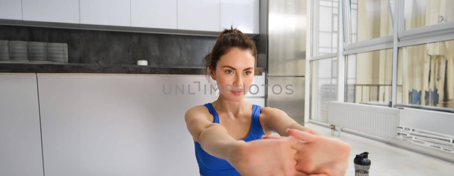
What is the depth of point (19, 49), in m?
2.844
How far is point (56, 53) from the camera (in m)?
2.939
